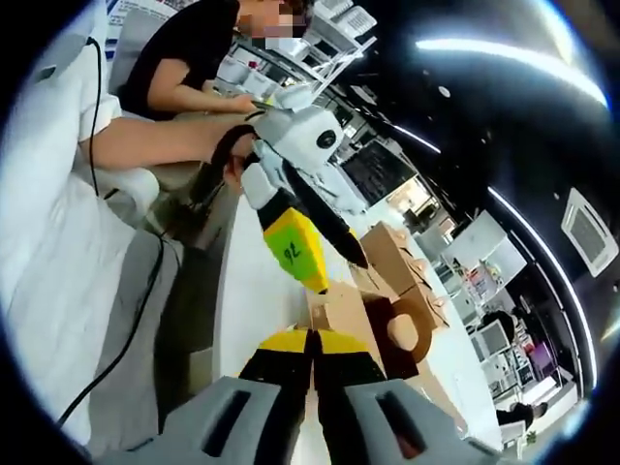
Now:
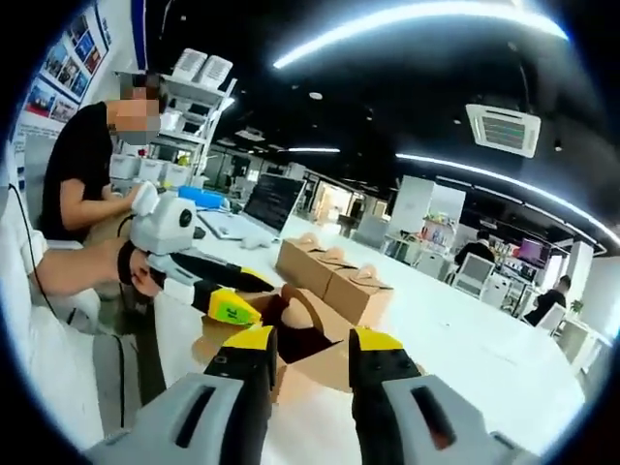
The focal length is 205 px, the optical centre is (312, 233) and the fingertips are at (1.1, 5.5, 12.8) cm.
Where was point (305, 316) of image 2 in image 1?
[411, 338]
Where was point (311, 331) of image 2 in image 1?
[405, 354]
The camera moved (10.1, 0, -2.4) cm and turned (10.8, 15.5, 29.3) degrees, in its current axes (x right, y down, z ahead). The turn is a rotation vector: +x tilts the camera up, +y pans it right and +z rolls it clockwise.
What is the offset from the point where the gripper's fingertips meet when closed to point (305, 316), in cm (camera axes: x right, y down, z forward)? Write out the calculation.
In image 1: (411, 338)
Lens distortion: too large to triangulate
Depth by eye ≈ 18.8 cm
Right of the camera ≈ -0.7 cm
Down from the camera ≈ 8.1 cm
From the fingertips = (right, down, depth) - fingertips = (-0.7, 8.1, 18.8) - (1.1, 5.5, 12.8) = (-1.8, 2.6, 6.0) cm
Would the fingertips close on that exact spot? no
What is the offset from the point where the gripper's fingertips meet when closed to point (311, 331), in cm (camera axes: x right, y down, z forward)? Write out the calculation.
In image 1: (405, 354)
Lens distortion: too large to triangulate
Depth by eye ≈ 18.0 cm
Right of the camera ≈ -0.1 cm
Down from the camera ≈ 9.5 cm
From the fingertips = (right, down, depth) - fingertips = (-0.1, 9.5, 18.0) - (1.1, 5.5, 12.8) = (-1.2, 4.0, 5.2) cm
Would the fingertips close on that exact spot? no
